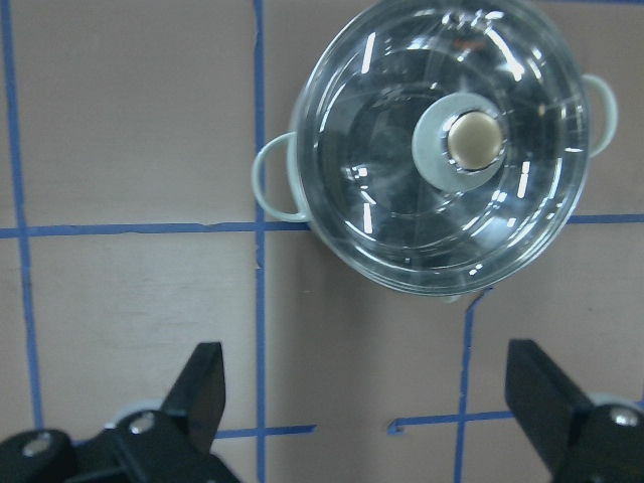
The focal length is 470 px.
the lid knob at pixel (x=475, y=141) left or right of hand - Right
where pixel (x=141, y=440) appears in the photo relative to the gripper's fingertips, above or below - Below
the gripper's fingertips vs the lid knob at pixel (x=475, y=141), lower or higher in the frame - Lower
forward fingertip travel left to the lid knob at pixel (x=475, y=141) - 16.9 centimeters
